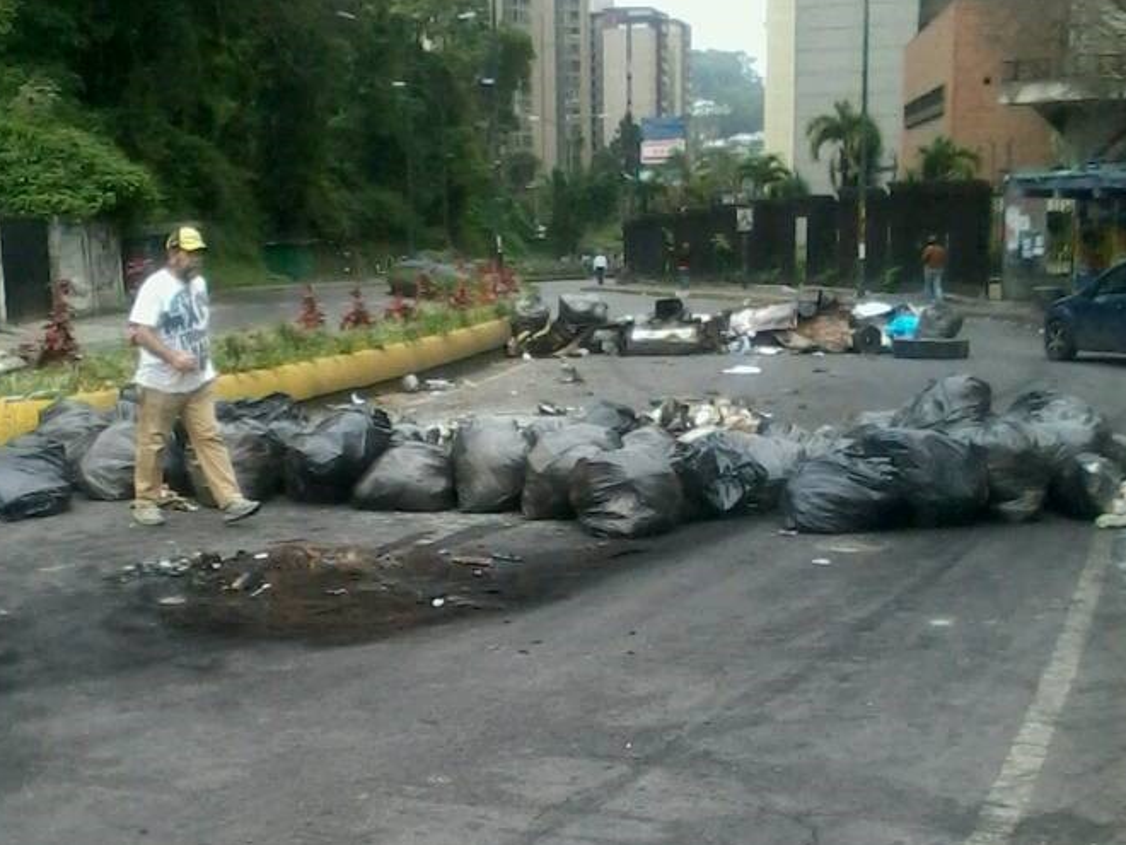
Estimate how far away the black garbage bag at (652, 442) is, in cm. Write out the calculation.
Opposite edges: (622, 438), (676, 448)
Physical span ≈ 33.3 cm
Span in the image = sqrt((676 - 622)^2 + (448 - 438)^2) = 55 px
Focal length ≈ 1420 px
Distance from the camera = focal length * physical span / span in the image = 1420 * 33.3 / 55 = 859.7 cm
